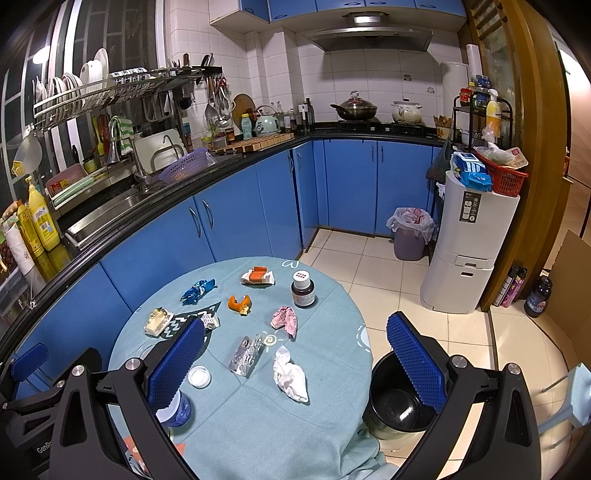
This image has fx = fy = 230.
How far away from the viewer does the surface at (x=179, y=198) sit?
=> 62.8 centimetres
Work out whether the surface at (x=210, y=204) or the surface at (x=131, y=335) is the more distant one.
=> the surface at (x=210, y=204)
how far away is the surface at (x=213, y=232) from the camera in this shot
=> 79.8 centimetres
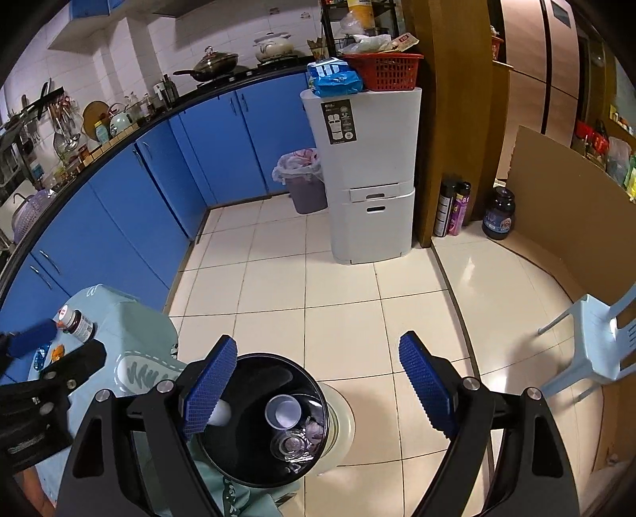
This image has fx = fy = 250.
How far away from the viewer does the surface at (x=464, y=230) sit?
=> 102.4 centimetres
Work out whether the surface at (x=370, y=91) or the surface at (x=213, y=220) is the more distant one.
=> the surface at (x=213, y=220)
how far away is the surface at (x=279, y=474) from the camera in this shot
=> 35.5 centimetres
